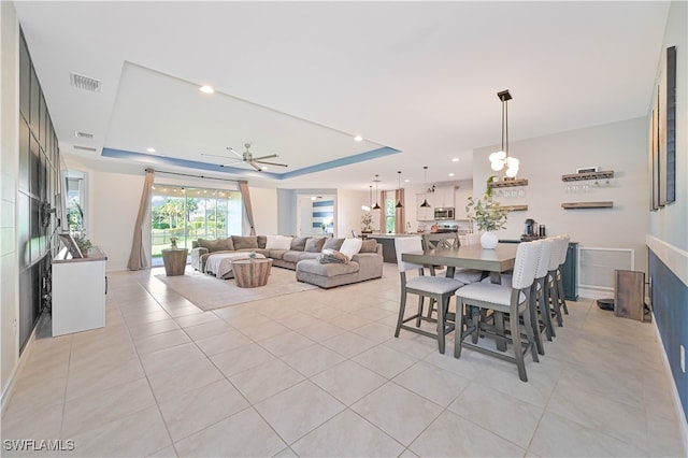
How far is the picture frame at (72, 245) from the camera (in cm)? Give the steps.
Edges: (63, 232), (80, 258)
Actual size ≈ 35.7 cm
Size in the image = sqrt((80 - 63)^2 + (258 - 232)^2) = 31 px
Focal length ≈ 280 px
Depth = focal length * actual size / size in the image = 280 * 35.7 / 31 = 322.5 cm
